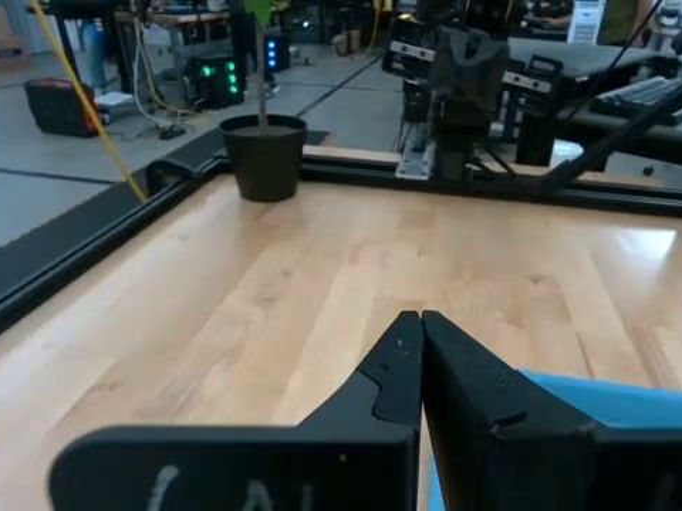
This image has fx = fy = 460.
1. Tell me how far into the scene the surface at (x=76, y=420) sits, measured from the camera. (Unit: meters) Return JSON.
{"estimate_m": 0.330}
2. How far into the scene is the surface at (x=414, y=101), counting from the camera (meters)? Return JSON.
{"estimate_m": 1.256}
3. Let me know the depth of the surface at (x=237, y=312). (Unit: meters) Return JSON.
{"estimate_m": 0.435}
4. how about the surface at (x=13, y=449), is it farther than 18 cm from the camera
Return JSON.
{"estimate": true}
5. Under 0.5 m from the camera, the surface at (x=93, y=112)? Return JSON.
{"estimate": false}
